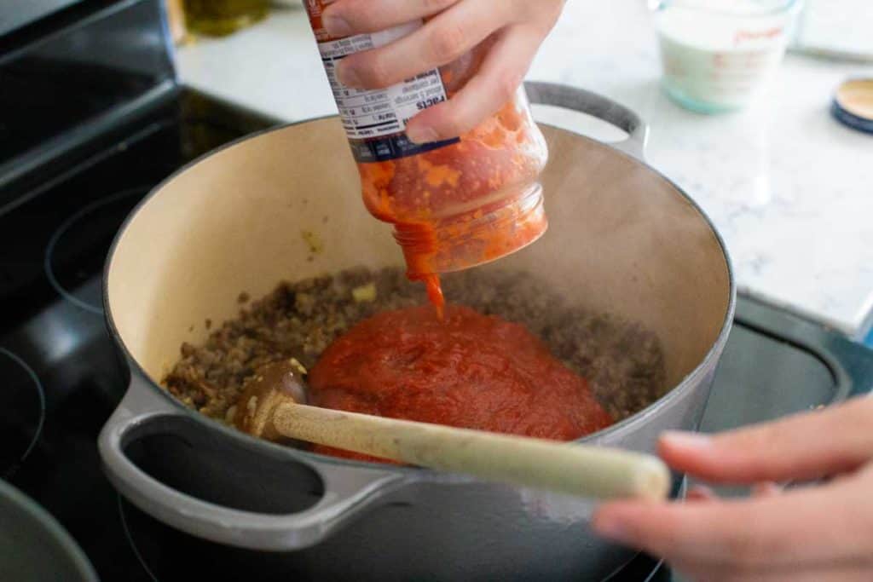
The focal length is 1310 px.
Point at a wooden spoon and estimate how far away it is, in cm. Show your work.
Location: (447, 445)
Edges: (238, 403), (667, 486)
Size in the image = √((667 − 238)² + (486 − 403)²) = 437 px
Real size ≈ 17.3 cm
Depth = focal length × real size / size in the image = 1310 × 17.3 / 437 = 51.9 cm
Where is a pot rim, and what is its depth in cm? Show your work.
Location: (420, 473)
Edges: (106, 320), (730, 329)
Size in the image = √((730 − 106)² + (329 − 320)²) = 624 px
Real size ≈ 27.1 cm
Depth = focal length × real size / size in the image = 1310 × 27.1 / 624 = 56.9 cm
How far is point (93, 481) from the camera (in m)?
0.702
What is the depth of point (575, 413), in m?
0.715
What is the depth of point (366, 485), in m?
0.539
